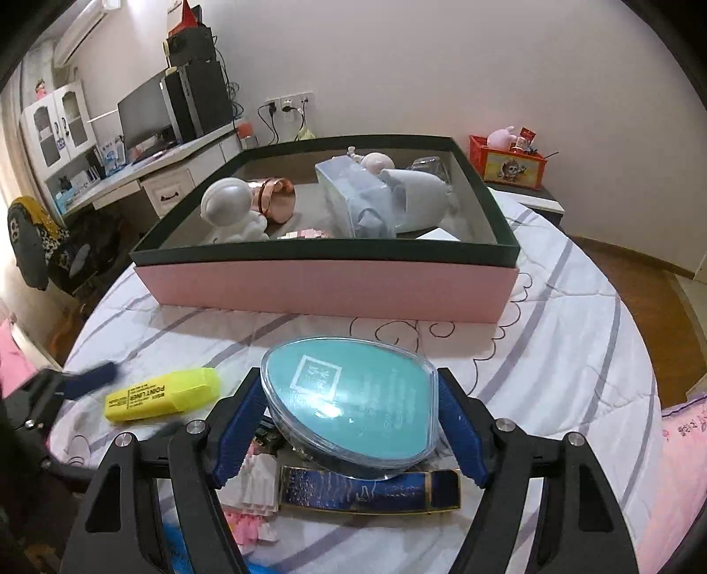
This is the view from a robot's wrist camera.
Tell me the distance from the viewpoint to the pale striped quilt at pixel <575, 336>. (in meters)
Approximately 0.136 meters
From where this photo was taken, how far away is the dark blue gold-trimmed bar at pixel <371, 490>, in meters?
Approximately 0.094 meters
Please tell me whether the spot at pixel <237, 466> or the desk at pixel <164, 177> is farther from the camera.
The desk at pixel <164, 177>
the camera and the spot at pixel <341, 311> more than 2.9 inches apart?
Yes
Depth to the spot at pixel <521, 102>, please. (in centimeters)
Approximately 80.4 centimeters
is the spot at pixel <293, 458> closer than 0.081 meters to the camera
No
